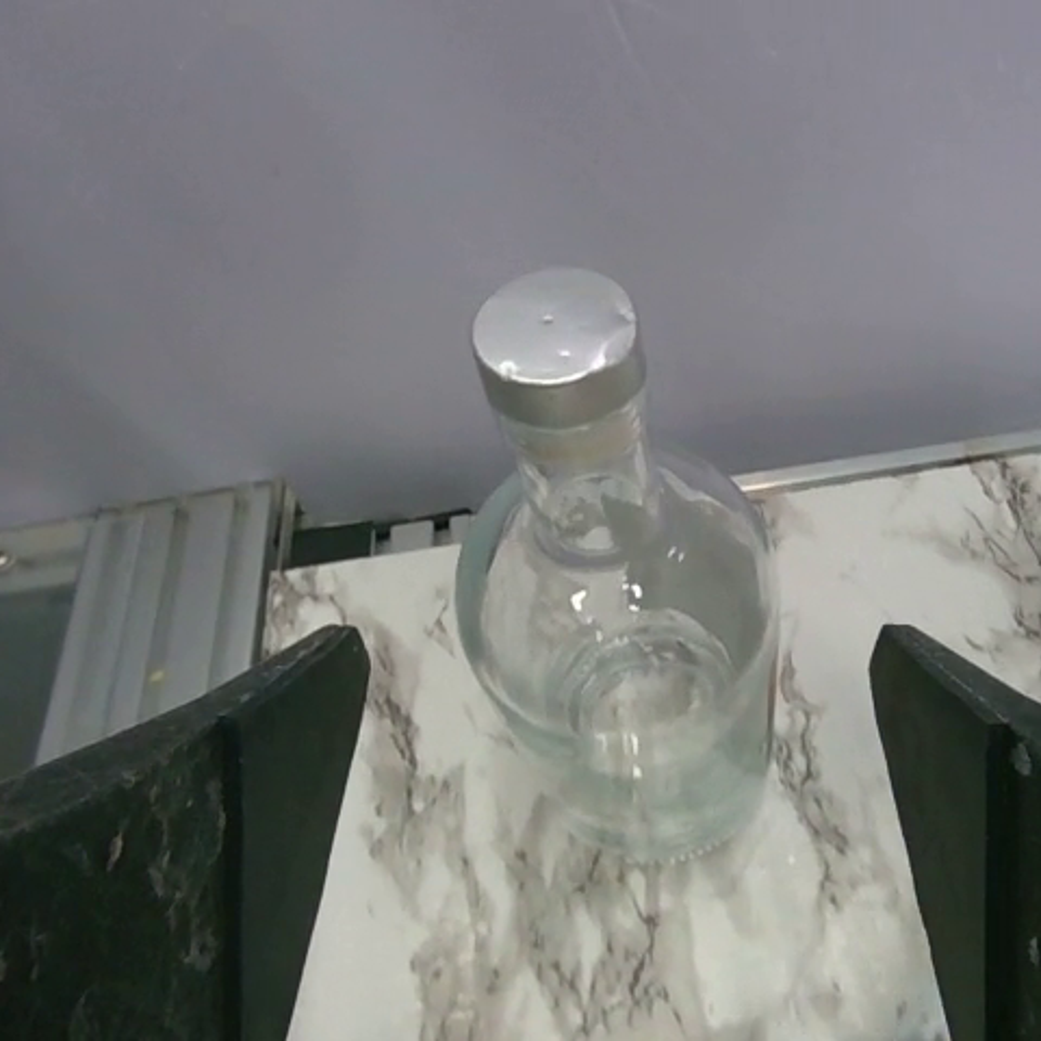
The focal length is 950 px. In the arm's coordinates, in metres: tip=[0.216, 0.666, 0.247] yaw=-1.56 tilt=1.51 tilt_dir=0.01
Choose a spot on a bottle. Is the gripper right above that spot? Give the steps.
Bottle: at (614, 595)
Where the gripper would land: (684, 959)
Offset right in the picture ≈ -0.010 m
Offset up in the picture ≈ 0.057 m
Picture right, in the arm's axes = (cos(yaw), sin(yaw)) = (cos(-1.56), sin(-1.56)) = (0.011, -1.000)
Picture up, in the arm's axes = (-sin(yaw), cos(yaw)) = (1.000, 0.011)
Move = offset right × picture right + offset up × picture up = -0.010 × (0.011, -1.000) + 0.057 × (1.000, 0.011) = (0.057, 0.011) m
New position = tip + move = (0.216, 0.666) + (0.057, 0.011) = (0.273, 0.677) m
Distance to move = √(0.057² + 0.011²) = 0.058 m
Lined up (within 0.02 m)? 0.058 ≥ 0.02, so no
